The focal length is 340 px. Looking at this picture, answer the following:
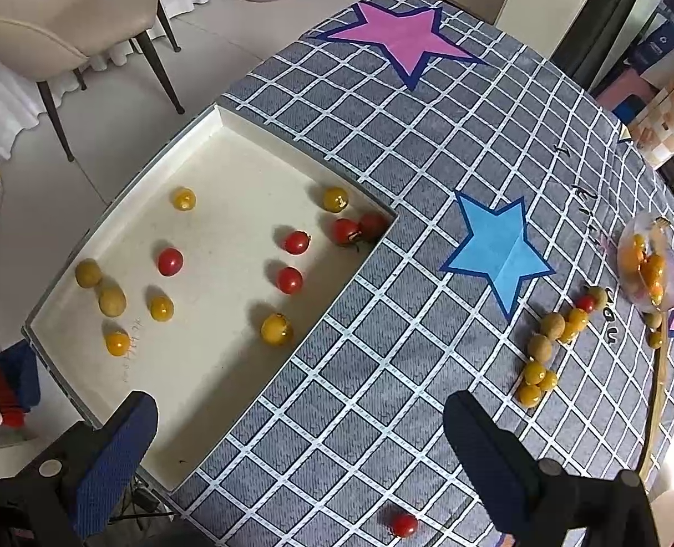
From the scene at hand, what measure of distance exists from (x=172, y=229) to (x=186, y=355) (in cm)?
11.5

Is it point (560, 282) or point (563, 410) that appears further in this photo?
point (560, 282)

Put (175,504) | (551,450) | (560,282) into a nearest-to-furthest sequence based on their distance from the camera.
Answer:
(175,504)
(551,450)
(560,282)

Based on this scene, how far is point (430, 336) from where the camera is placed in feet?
0.919

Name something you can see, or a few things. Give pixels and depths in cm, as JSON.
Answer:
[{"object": "single small red tomato", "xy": [403, 524], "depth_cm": 22.1}, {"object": "desk", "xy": [363, 374], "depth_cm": 26.6}, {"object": "blue star", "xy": [496, 251], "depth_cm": 30.7}]

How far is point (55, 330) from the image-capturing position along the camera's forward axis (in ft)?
0.795

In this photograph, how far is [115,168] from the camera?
90.2cm

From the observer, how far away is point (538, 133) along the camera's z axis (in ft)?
1.180

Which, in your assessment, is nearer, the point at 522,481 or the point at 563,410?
the point at 522,481

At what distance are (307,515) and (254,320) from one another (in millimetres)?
172

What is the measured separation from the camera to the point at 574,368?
28.1 cm

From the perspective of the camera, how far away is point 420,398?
0.265 metres

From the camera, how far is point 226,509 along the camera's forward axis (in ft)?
0.734

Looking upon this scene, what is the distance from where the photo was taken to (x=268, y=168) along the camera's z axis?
0.308 meters

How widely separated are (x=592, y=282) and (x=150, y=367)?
1.505 feet

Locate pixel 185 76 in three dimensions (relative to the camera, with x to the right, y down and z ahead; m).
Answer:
(-0.535, -0.743, 1.018)

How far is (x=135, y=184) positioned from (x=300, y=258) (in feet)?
0.552

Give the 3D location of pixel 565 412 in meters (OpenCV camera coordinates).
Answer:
(0.237, 0.134, 0.268)
